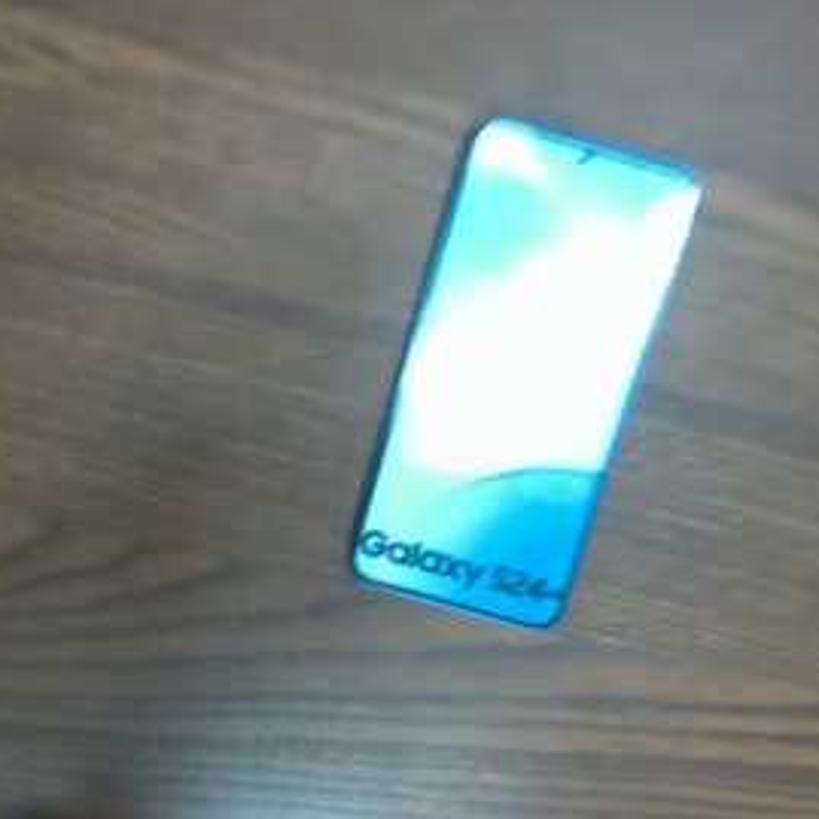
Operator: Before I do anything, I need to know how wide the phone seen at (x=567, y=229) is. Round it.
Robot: The width across the phone seen at (x=567, y=229) works out to 8 centimetres.
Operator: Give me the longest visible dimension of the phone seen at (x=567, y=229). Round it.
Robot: The true length of the phone seen at (x=567, y=229), not its pixel size, is 16 centimetres.
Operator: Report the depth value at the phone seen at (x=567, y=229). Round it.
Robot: Along the camera's viewing axis, the phone seen at (x=567, y=229) is 32 centimetres out.
